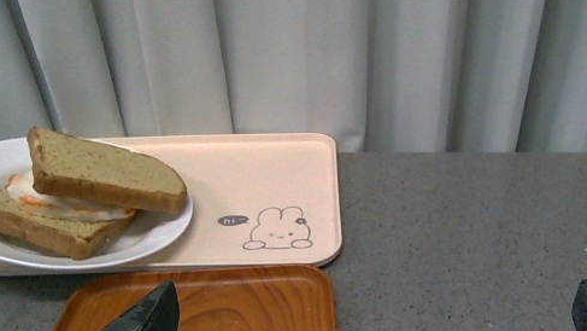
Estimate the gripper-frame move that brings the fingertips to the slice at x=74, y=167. left by 0.248 m, then down by 0.141 m, then forward by 0.320 m
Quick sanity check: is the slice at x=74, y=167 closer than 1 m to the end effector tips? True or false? true
